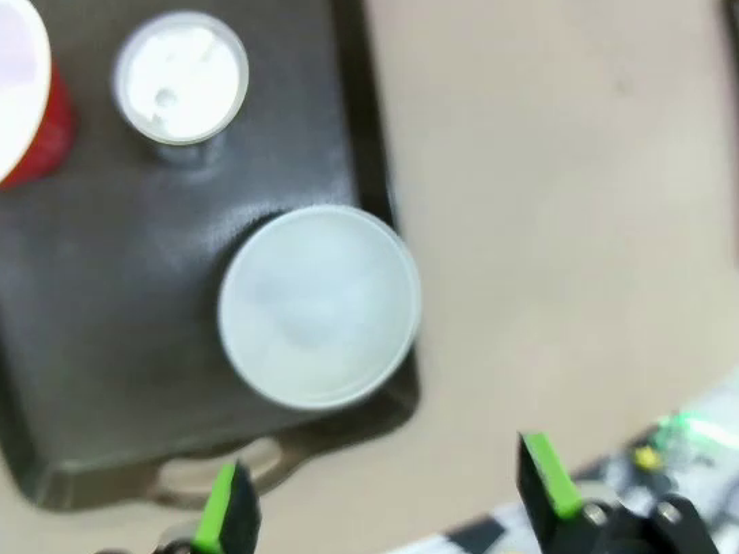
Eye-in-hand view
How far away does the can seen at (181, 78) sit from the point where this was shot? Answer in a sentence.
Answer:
The scene depth at the can seen at (181, 78) is 17.0 cm.
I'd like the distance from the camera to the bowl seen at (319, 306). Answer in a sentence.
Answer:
The camera sees the bowl seen at (319, 306) at a depth of 31.1 cm.
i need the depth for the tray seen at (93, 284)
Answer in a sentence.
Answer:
The distance between the lens and the tray seen at (93, 284) is 26.9 cm.
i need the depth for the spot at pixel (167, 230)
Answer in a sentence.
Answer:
The spot at pixel (167, 230) lies at roughly 28.1 cm from the camera.
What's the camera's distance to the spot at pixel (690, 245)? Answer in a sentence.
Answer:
From the viewpoint of this photo, the spot at pixel (690, 245) is 45.3 cm away.
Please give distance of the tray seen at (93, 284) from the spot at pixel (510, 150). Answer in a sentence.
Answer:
Between the tray seen at (93, 284) and the spot at pixel (510, 150), the distance is 30.8 cm.
